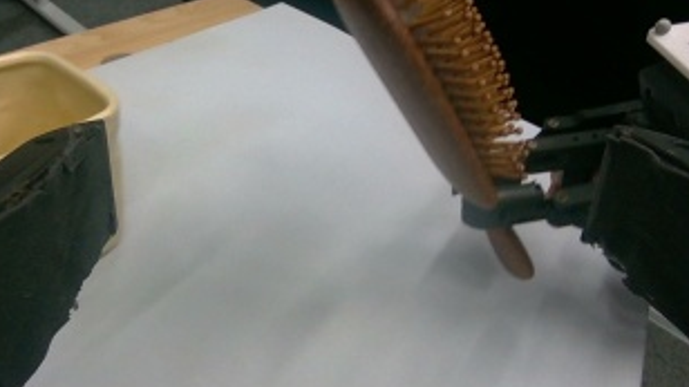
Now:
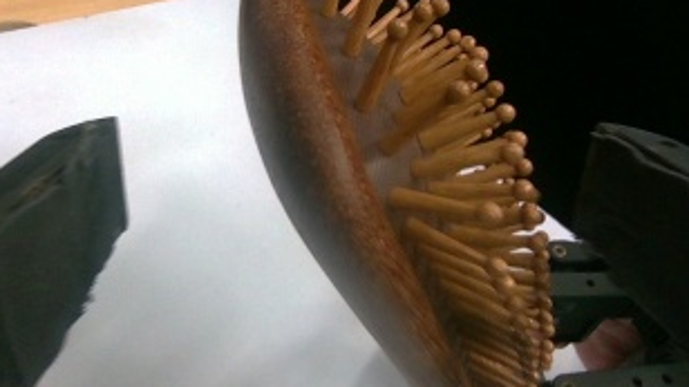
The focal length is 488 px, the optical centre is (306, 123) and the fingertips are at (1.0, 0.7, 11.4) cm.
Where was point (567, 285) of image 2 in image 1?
[557, 143]
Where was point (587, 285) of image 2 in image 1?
[573, 140]
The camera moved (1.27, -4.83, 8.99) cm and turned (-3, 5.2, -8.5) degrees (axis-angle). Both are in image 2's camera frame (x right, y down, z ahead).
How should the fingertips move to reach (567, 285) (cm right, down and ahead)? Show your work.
In image 1: (557, 143)
Lens distortion: small
Without the rotation = (557, 143) rotated by (3, -5.2, 8.5) degrees = (499, 149)
Shift in y = 149 - 285 = -136 px
Pixels from centre = 149 - 123 = 26 px
Depth = (focal length * move down - pixels from centre * move ahead) / shift = (488 * (-4.83) - 26 * 8.99) / (-136) = (-2357.04 - 233.74) / (-136) = -2590.78 / (-136) = 19.0 cm
Right of the camera ~ 10.3 cm
Down from the camera ~ 6.4 cm
Offset = (right, down, depth) - fingertips = (10.3, 6.4, 19.0) - (1.0, 0.7, 11.4) = (9.3, 5.7, 7.6) cm
Between the fingers? no
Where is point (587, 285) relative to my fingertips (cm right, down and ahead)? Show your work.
In image 1: (573, 140)
Lens distortion: small
Without the rotation = (573, 140) rotated by (3, -5.2, 8.5) degrees = (514, 149)
Shift in y = 149 - 285 = -136 px
Pixels from centre = 149 - 123 = 26 px
Depth = (focal length * move down - pixels from centre * move ahead) / shift = (488 * (-4.83) - 26 * 8.99) / (-136) = (-2357.04 - 233.74) / (-136) = -2590.78 / (-136) = 19.0 cm
Right of the camera ~ 11.1 cm
Down from the camera ~ 6.4 cm
Offset = (right, down, depth) - fingertips = (11.1, 6.4, 19.0) - (1.0, 0.7, 11.4) = (10.1, 5.7, 7.6) cm
Between the fingers? no
